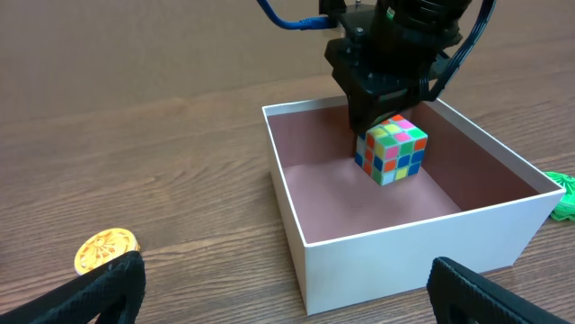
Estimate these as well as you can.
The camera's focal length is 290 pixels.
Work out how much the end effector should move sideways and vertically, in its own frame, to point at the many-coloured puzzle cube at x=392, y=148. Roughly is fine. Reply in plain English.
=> Aligning the claw with the many-coloured puzzle cube at x=392, y=148 in gripper coordinates takes 11 cm to the right and 5 cm down.
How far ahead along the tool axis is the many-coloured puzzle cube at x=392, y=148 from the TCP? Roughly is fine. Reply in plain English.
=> Counting only the direction the gripper points, the many-coloured puzzle cube at x=392, y=148 is ahead of the jaw tips by 22 cm.
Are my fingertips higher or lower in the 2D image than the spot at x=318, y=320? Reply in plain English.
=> In the 2D image, the fingertips appear higher than the spot at x=318, y=320.
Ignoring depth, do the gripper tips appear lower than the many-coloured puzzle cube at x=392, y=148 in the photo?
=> Yes.
